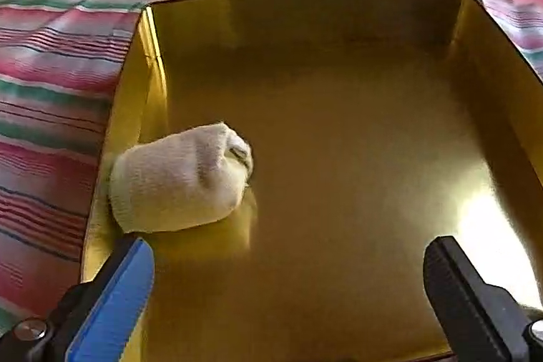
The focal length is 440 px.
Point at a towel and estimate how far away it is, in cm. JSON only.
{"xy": [179, 181], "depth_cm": 21.6}
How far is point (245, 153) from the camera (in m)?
0.239
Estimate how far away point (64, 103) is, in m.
0.315
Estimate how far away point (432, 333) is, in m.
0.201
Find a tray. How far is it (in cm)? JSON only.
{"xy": [394, 119], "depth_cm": 30.9}
